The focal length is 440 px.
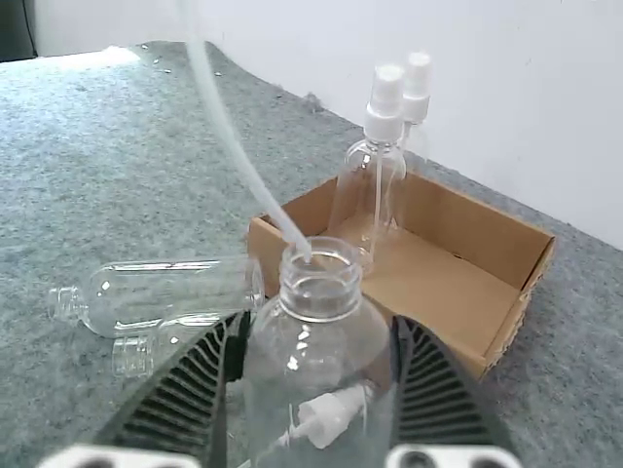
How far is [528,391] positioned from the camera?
0.883 feet

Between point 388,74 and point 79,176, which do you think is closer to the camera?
point 388,74

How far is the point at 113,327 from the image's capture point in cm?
25.3

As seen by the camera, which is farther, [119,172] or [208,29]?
[208,29]

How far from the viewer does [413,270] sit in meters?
0.341

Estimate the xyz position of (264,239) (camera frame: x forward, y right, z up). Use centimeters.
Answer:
(27.0, -3.5, -0.3)

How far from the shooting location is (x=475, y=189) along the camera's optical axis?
47.7 centimetres

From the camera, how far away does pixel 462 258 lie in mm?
362

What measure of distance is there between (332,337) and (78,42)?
1.103m

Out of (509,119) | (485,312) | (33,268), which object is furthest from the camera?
(509,119)

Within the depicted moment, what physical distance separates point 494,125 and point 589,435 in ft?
1.013

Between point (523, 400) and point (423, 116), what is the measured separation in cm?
19.1

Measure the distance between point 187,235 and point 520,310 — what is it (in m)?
0.235

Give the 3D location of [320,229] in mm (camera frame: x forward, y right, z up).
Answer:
(357, 0, 4)

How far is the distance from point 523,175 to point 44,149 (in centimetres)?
46.5

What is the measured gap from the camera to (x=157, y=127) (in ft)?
1.548

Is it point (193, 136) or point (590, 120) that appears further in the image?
point (193, 136)

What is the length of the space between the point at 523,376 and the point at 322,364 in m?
0.211

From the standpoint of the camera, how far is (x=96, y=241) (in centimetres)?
31.4

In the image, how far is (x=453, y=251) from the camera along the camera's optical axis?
0.364 meters

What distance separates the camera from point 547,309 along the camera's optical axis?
334mm

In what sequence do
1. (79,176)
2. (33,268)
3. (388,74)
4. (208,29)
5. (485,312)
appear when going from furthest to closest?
(208,29), (79,176), (485,312), (33,268), (388,74)

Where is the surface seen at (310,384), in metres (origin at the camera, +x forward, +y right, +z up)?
(0.117, -0.003, -0.040)
